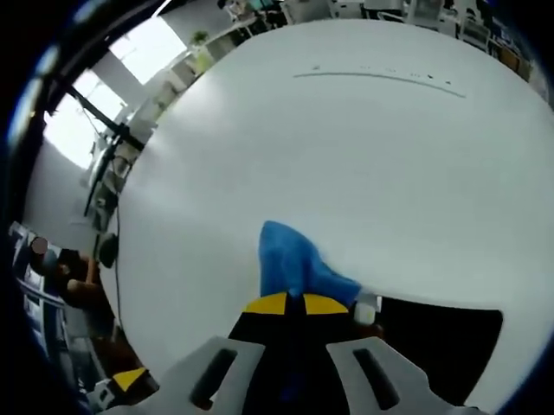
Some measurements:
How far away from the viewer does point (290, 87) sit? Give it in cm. It's roughly 24.7 cm from the lens.
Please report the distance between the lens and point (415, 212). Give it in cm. Looks like 12.7 cm.
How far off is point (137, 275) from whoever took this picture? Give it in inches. That's 8.6 in.
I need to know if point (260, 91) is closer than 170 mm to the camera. no
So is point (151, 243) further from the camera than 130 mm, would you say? yes
